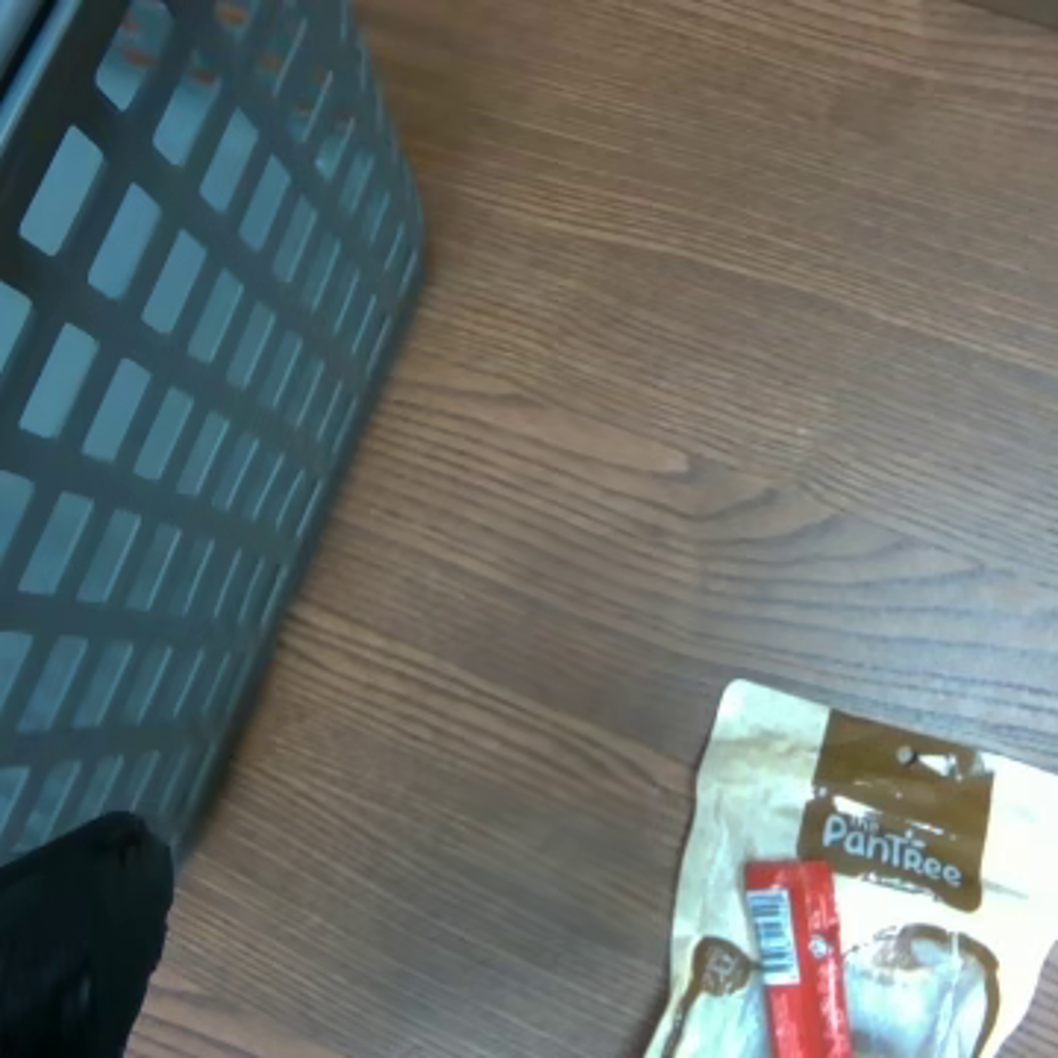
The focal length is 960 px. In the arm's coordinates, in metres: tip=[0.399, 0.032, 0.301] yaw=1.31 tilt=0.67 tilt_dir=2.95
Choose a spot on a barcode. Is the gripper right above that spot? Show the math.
Barcode: at (765, 900)
Spot straight below the gripper: (692, 766)
Gap right in the image ≈ 0.027 m
Gap up in the image ≈ -0.049 m
Image right, in the arm's axes = (cos(yaw), sin(yaw)) = (cos(1.31), sin(1.31)) = (0.258, 0.966)
Image up, in the arm's axes = (-sin(yaw), cos(yaw)) = (-0.966, 0.258)
Move = gap right × image right + gap up × image up = 0.027 × (0.258, 0.966) + (-0.049) × (-0.966, 0.258) = (0.054, 0.013) m
Target = tip + move = (0.399, 0.032) + (0.054, 0.013) = (0.453, 0.045) m
Length of the move = √(0.054² + 0.013²) = 0.056 m
Lined up (within 0.02 m)? 0.056 ≥ 0.02, so no
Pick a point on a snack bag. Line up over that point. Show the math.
Snack bag: at (891, 850)
Spot straight below the gripper: (692, 766)
Gap right in the image ≈ 0.076 m
Gap up in the image ≈ -0.030 m
Image right, in the arm's axes = (cos(yaw), sin(yaw)) = (cos(1.31), sin(1.31)) = (0.258, 0.966)
Image up, in the arm's axes = (-sin(yaw), cos(yaw)) = (-0.966, 0.258)
Move = gap right × image right + gap up × image up = 0.076 × (0.258, 0.966) + (-0.030) × (-0.966, 0.258) = (0.049, 0.066) m
Target = tip + move = (0.399, 0.032) + (0.049, 0.066) = (0.448, 0.098) m
Length of the move = √(0.049² + 0.066²) = 0.082 m
Already lined up (within 0.02 m)? 0.082 ≥ 0.02, so no
